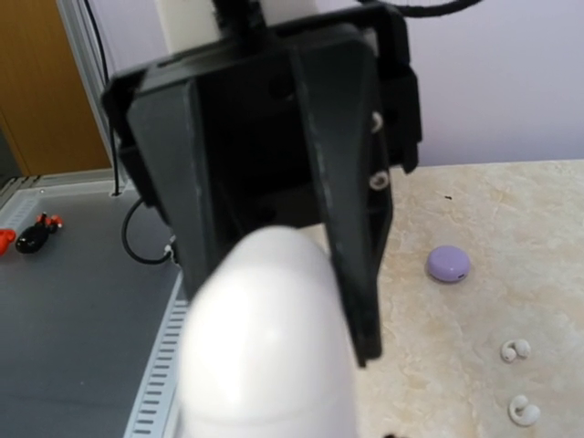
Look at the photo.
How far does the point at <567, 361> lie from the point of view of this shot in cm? 40.2 cm.
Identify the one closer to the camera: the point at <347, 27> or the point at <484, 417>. The point at <347, 27>.
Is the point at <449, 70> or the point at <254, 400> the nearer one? The point at <254, 400>.
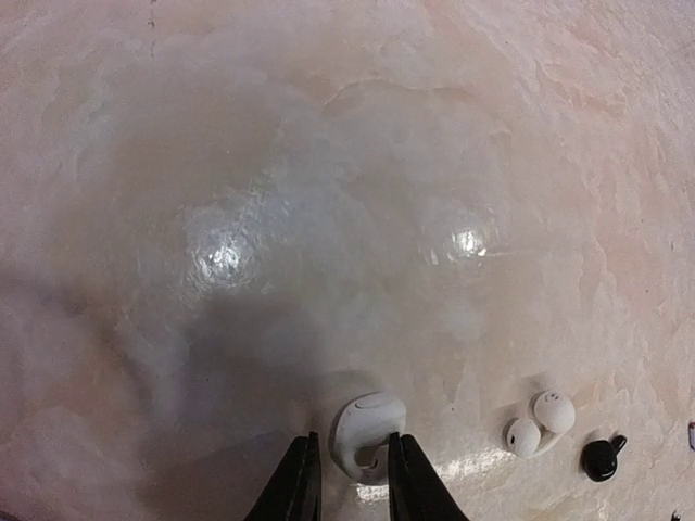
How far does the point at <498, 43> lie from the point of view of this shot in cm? 14.6 cm.
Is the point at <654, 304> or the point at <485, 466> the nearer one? The point at <485, 466>.
